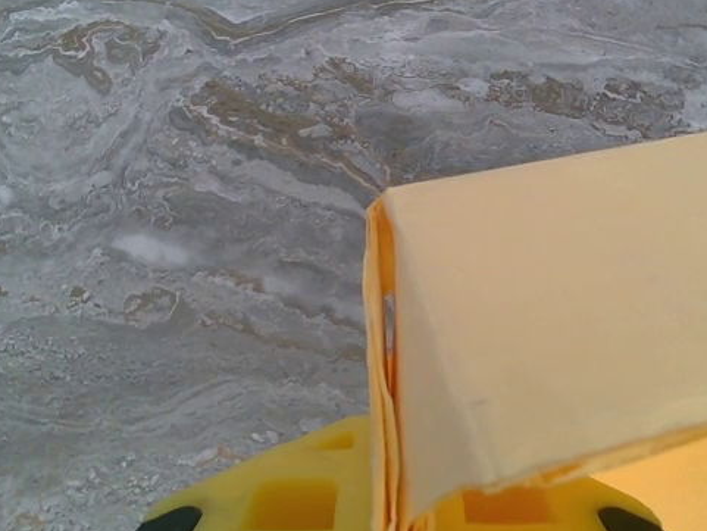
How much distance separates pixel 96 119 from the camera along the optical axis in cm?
28.2

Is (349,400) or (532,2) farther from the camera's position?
(532,2)

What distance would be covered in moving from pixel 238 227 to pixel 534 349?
21.7cm

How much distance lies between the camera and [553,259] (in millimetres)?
71

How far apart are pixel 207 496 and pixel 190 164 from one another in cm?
22.9

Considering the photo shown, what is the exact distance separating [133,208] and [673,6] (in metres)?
0.354

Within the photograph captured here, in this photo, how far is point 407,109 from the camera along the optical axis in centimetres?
30.1

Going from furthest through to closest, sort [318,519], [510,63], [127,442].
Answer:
[510,63] → [127,442] → [318,519]

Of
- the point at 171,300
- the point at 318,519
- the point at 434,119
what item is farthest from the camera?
the point at 434,119

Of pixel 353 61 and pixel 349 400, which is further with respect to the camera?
pixel 353 61

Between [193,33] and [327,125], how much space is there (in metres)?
0.092

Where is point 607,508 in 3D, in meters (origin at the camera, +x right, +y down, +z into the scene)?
(0.028, 0.026, 0.062)

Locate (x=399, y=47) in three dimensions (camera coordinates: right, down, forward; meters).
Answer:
(0.026, -0.123, 0.318)

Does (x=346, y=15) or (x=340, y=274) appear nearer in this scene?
(x=340, y=274)

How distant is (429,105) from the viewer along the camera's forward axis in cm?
30.4

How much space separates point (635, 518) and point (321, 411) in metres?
0.184

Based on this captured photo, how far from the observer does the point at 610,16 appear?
1.135 ft

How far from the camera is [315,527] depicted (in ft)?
0.241

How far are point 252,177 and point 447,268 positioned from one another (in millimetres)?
218

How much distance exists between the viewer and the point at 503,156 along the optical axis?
0.294 metres

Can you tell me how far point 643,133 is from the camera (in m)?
0.310

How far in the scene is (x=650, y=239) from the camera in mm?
72

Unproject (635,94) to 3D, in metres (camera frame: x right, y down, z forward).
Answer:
(0.165, -0.099, 0.321)
